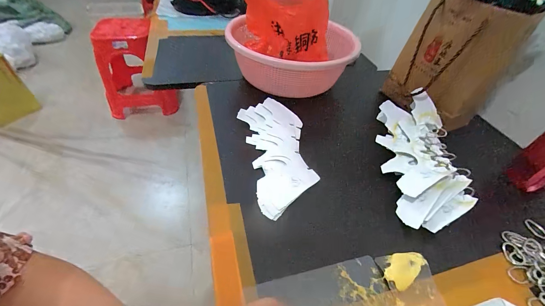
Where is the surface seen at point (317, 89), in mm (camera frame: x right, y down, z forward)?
(94, -132, 510)

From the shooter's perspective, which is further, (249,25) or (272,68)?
(249,25)

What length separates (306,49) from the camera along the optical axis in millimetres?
451

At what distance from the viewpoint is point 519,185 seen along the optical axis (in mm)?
374

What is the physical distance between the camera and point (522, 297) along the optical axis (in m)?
0.284

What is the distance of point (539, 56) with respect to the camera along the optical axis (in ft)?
1.502

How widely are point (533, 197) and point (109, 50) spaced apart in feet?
5.689

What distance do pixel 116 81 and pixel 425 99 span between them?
5.457 feet

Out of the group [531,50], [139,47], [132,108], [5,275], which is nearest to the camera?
[5,275]

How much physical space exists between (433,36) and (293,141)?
0.299 meters

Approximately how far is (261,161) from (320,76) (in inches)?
8.26

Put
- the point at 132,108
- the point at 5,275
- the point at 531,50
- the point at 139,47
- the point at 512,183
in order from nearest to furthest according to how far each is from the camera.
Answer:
1. the point at 5,275
2. the point at 512,183
3. the point at 531,50
4. the point at 139,47
5. the point at 132,108

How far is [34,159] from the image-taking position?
4.288 ft

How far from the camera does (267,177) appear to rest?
359mm

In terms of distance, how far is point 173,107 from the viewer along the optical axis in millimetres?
1545

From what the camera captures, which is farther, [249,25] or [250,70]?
[249,25]

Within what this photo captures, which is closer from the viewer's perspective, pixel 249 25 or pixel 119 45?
pixel 249 25

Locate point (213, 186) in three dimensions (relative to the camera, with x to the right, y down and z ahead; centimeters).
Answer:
(-8.7, 4.9, 35.9)

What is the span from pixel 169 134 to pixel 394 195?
1.689m

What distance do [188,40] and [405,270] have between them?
0.731m

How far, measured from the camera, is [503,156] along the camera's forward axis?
0.457m

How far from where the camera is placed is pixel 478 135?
48.3 cm

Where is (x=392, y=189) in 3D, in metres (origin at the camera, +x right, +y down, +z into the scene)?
(0.190, 0.057, 0.387)
